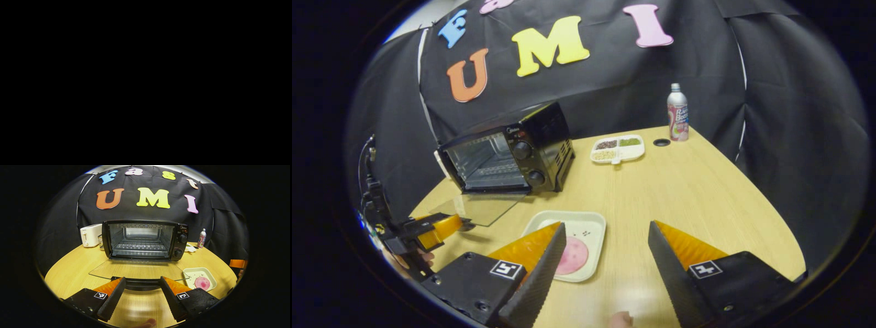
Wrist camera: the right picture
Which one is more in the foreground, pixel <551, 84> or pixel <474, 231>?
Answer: Pixel <474, 231>.
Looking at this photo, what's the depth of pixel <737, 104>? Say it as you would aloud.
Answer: Fifty-seven centimetres.
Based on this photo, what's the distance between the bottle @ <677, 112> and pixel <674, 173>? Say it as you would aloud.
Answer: Twenty-one centimetres.
